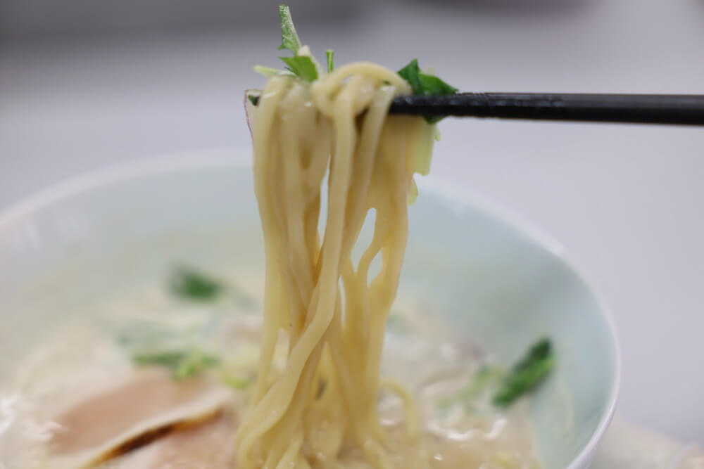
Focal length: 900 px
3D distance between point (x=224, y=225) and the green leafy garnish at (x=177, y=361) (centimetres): 5.1
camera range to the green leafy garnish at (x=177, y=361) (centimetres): 25.0
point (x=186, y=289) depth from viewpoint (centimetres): 27.6
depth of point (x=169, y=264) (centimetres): 27.9
